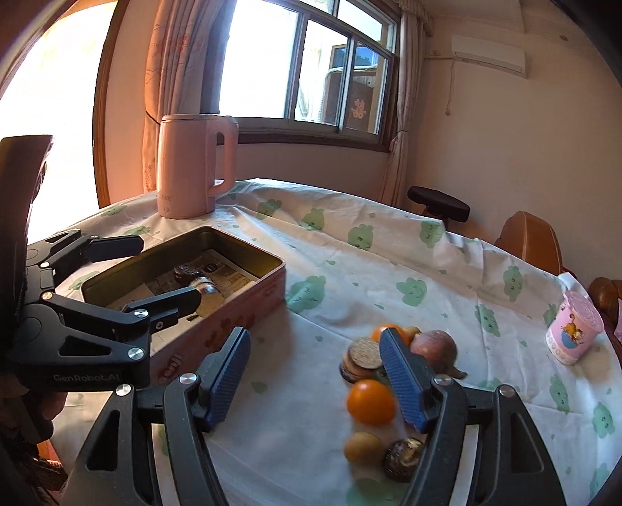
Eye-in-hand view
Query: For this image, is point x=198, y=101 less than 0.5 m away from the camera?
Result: nope
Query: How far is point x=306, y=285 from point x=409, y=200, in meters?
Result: 2.315 m
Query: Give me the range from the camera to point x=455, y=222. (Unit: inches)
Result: 83.5 in
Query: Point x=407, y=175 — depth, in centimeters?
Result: 231.5 cm
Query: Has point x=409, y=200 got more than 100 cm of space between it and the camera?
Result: yep
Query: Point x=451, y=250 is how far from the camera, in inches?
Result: 13.6 in
